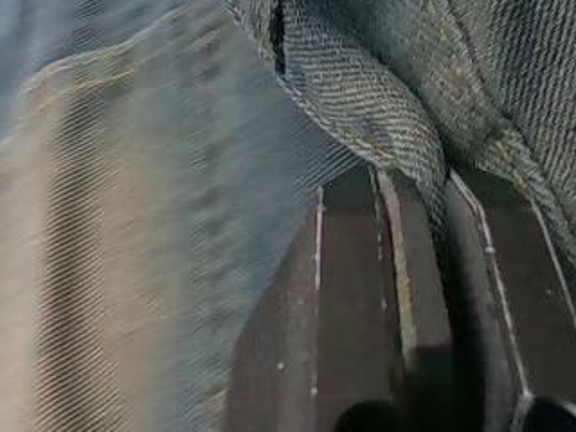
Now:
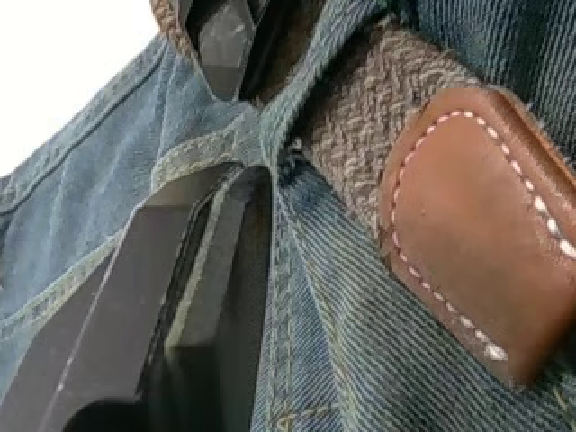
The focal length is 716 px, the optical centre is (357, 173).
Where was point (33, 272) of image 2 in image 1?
out of view
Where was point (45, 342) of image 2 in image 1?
on the gripper
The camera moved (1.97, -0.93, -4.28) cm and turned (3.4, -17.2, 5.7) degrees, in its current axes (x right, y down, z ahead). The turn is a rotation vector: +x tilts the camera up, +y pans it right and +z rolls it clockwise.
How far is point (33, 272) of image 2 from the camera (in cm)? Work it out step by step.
Match in image 1: out of view, so can't triangulate
Estimated depth ~ 28.7 cm
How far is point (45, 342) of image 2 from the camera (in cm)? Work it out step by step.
Match in image 1: it moves with the camera, so can't triangulate
Estimated depth ~ 6.2 cm
